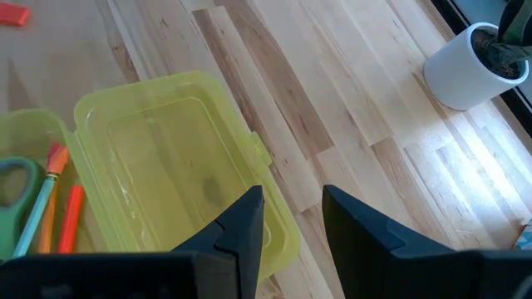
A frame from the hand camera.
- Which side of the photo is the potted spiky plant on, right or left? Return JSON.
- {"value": "right"}
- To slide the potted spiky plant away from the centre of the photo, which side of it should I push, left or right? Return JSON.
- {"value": "left"}
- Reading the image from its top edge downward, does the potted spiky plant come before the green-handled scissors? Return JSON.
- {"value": "yes"}
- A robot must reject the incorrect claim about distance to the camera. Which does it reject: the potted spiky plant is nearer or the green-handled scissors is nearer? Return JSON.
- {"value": "the potted spiky plant is nearer"}
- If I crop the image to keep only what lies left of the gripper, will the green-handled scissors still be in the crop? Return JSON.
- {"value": "yes"}
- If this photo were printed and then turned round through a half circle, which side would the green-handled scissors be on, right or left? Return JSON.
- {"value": "right"}
